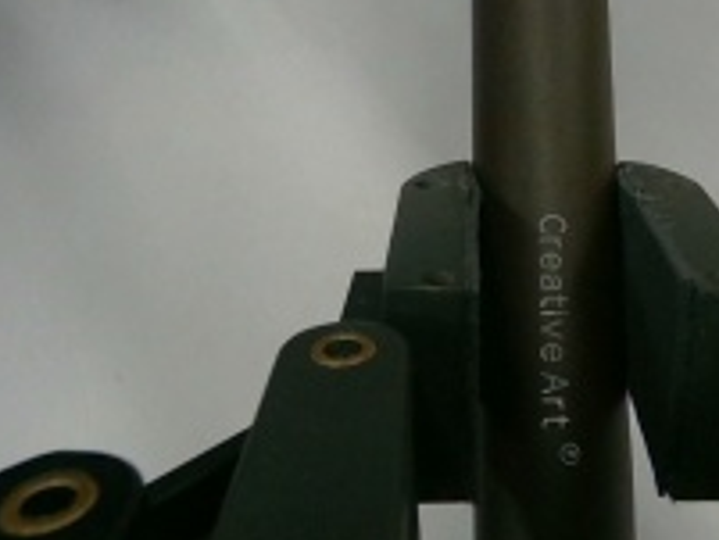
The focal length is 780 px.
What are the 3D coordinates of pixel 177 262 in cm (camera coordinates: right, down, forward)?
(-4.6, -0.2, 21.2)

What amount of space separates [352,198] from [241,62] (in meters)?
0.06

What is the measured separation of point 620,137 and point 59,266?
0.505ft

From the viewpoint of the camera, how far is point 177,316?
0.21 metres

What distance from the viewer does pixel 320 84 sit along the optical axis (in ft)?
0.70

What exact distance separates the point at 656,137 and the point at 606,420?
0.10 metres

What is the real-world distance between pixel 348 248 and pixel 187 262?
4.5 cm

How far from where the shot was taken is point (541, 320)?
0.09 meters

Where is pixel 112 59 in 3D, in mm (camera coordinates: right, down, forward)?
(-73, -64, 249)

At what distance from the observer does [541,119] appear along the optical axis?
0.09 m

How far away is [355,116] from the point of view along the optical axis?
206 mm

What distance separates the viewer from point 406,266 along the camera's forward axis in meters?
0.08

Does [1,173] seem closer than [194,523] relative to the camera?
No

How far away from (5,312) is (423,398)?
183 mm

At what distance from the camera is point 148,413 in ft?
0.66

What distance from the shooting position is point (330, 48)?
0.22 m

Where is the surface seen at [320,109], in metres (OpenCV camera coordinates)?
(-0.010, -0.043, 0.212)

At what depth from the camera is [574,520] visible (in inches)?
3.34

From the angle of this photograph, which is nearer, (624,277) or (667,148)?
(624,277)

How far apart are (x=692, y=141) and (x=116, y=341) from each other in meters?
0.15

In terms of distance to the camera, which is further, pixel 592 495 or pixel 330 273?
pixel 330 273

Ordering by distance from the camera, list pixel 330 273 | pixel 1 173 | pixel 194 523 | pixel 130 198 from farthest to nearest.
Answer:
pixel 1 173 > pixel 130 198 > pixel 330 273 > pixel 194 523

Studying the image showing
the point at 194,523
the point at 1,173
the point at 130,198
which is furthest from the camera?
the point at 1,173
